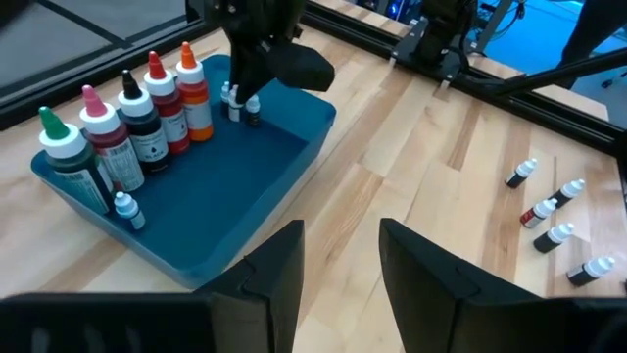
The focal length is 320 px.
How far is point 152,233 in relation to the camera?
31.2 centimetres

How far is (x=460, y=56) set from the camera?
58.0 centimetres

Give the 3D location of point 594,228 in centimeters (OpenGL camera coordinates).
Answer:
(37.2, -6.6, -41.8)

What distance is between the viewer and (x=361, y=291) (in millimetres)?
311

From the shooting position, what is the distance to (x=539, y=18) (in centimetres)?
200.2

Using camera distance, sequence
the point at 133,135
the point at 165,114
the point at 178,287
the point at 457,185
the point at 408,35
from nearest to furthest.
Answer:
1. the point at 178,287
2. the point at 133,135
3. the point at 165,114
4. the point at 457,185
5. the point at 408,35

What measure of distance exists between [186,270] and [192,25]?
0.485 meters

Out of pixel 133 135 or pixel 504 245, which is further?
pixel 504 245

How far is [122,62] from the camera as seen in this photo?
1.515 feet

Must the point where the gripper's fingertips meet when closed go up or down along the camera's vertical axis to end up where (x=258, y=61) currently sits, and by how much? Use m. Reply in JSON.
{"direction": "up", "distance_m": 0.141}

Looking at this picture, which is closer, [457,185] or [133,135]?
[133,135]

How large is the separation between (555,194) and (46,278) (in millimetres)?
584

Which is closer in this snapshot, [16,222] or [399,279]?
[399,279]

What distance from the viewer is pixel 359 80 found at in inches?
21.91

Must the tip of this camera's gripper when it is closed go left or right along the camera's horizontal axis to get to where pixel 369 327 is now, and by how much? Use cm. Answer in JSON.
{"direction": "right", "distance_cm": 4.0}

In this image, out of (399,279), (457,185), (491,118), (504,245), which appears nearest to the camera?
(399,279)

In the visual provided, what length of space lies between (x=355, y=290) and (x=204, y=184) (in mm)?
202

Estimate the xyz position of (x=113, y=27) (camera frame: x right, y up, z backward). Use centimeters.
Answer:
(-138.2, 103.3, -214.4)

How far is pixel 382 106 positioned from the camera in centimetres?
51.7

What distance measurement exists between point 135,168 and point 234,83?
0.469ft

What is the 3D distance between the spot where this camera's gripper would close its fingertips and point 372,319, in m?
0.221

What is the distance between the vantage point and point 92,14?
2.208 meters

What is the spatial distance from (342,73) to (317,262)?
1.203 feet

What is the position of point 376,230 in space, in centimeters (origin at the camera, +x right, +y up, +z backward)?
(6.9, -5.8, -36.0)

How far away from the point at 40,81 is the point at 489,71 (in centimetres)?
210.3

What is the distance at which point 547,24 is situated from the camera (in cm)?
199.1

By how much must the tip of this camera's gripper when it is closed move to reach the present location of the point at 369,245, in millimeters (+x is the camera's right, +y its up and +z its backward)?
(49, -53, -237)
